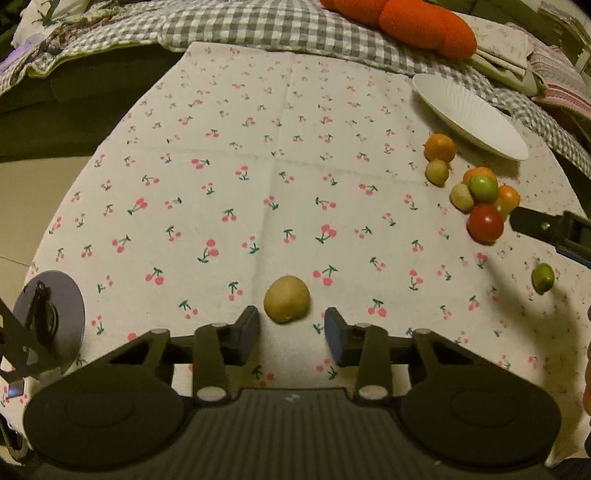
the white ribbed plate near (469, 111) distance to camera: 36 centimeters
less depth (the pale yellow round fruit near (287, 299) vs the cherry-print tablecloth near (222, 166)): the pale yellow round fruit
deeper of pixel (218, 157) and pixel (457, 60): pixel (457, 60)
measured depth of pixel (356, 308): 18 centimeters
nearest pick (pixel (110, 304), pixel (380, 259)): pixel (110, 304)
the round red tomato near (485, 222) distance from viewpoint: 21 centimeters
